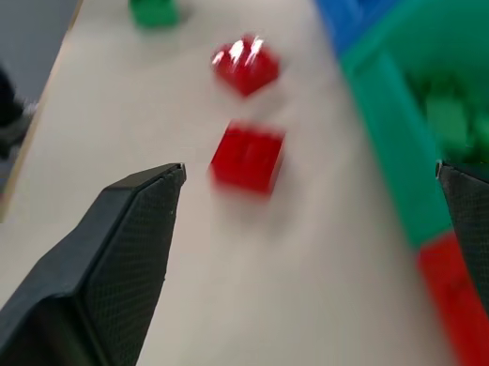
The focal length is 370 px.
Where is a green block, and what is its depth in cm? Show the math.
Location: (153, 7)
Opposite edges: (130, 6), (176, 4)
Span in pixels = sqrt((176 - 130)^2 + (6 - 4)^2) = 46 px
Real span: about 3.2 cm
Distance from the camera = focal length * real span / span in pixels = 370 * 3.2 / 46 = 25.7 cm
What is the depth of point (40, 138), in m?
0.215
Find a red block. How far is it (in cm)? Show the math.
Location: (245, 63)
Opposite edges: (222, 78), (269, 50)
Span in pixels = sqrt((269 - 222)^2 + (78 - 50)^2) = 55 px
Real span: about 3.6 cm
Distance from the camera = focal length * real span / span in pixels = 370 * 3.6 / 55 = 24.2 cm
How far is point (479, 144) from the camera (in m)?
0.193
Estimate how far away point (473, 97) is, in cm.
20.8
